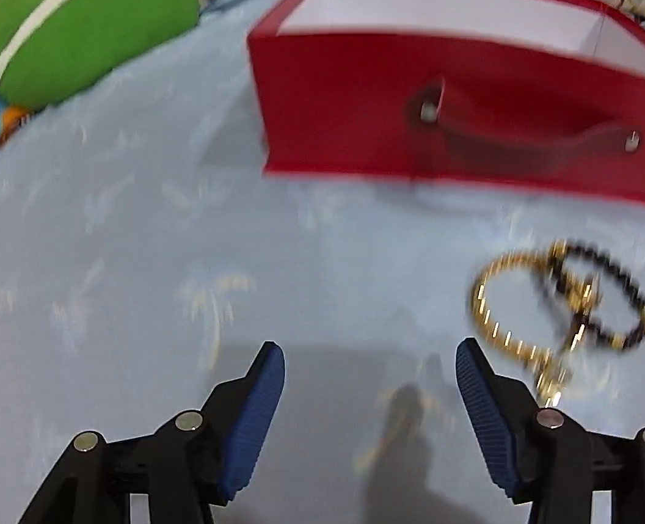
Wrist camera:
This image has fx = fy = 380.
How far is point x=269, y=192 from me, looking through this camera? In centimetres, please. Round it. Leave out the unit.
22
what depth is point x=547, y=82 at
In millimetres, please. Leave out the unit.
149
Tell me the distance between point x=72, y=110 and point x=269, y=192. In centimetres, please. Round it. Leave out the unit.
33
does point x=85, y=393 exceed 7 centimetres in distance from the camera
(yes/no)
Yes
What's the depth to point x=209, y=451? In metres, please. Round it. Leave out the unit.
0.07
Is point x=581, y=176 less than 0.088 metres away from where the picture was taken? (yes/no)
No
